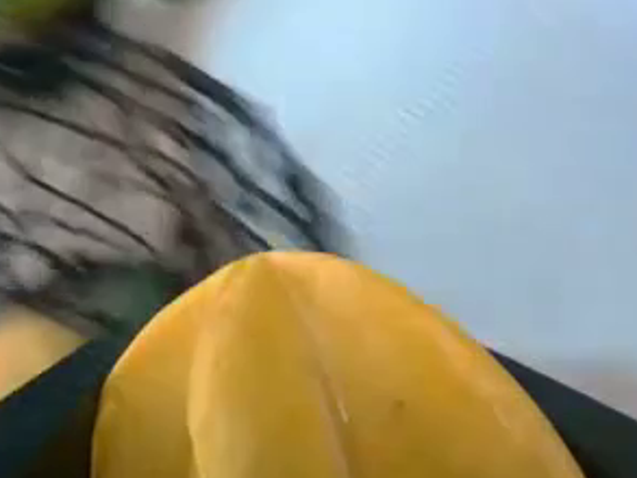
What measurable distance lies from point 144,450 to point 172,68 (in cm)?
39.7

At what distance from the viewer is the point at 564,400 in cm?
8.8

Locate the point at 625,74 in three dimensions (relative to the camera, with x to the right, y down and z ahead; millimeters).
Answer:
(138, -75, 344)

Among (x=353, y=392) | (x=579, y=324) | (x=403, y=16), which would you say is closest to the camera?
(x=353, y=392)

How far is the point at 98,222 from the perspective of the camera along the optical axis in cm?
39.5

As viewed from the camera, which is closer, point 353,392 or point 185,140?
point 353,392

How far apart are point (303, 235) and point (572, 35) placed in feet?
0.533

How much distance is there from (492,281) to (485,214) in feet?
0.108

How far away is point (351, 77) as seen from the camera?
1.275 ft

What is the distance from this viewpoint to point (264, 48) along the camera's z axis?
420 millimetres

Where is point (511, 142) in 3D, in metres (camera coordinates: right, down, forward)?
(0.088, -0.045, 0.344)

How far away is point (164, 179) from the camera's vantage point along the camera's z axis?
0.399 metres

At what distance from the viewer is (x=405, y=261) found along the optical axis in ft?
1.082

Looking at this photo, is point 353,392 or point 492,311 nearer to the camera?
point 353,392

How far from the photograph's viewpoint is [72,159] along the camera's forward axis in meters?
0.426

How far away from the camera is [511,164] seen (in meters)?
0.338

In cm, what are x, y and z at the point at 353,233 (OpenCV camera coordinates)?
(1.5, -0.3, 34.4)

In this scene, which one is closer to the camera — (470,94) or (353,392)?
(353,392)

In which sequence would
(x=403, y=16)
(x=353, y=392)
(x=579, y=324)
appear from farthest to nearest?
1. (x=403, y=16)
2. (x=579, y=324)
3. (x=353, y=392)

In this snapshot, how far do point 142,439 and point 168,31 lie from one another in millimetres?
422

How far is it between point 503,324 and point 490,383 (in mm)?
235

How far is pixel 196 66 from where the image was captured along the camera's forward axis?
17.15 inches
